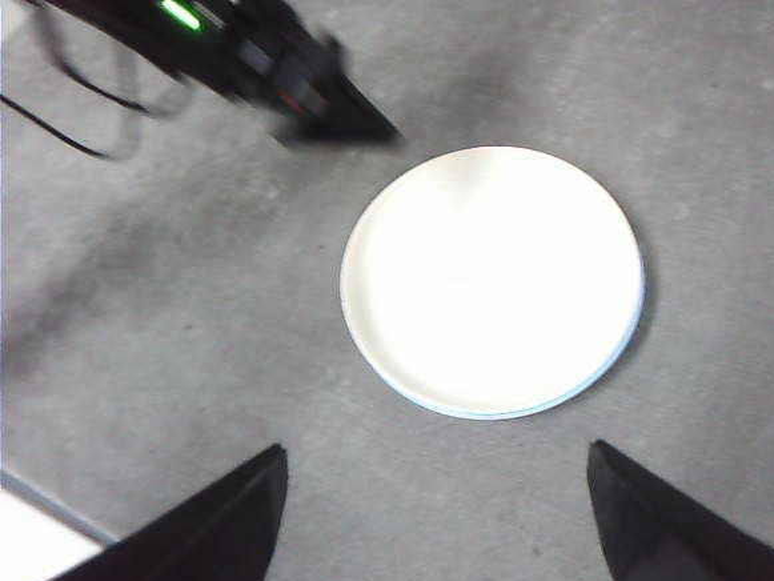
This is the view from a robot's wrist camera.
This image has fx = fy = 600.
So how far away from us is the white plate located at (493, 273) in this picture? Report lengths in centimeters. Round it. 44 centimeters
Side offset from my fingertips to the white plate? Report lengths in centimeters. Round it. 4 centimeters to the right
